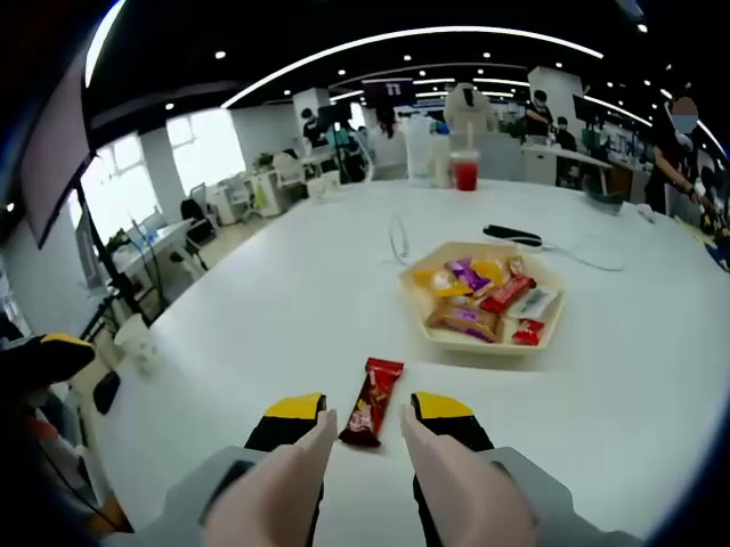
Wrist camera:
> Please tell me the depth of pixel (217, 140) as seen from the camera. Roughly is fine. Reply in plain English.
The camera sees pixel (217, 140) at a depth of 371 centimeters.
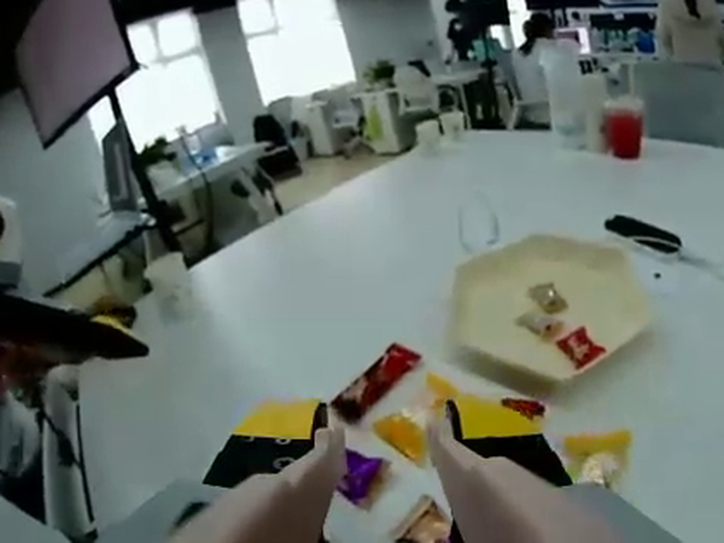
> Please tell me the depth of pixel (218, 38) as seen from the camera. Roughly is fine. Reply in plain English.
The camera sees pixel (218, 38) at a depth of 397 centimeters.
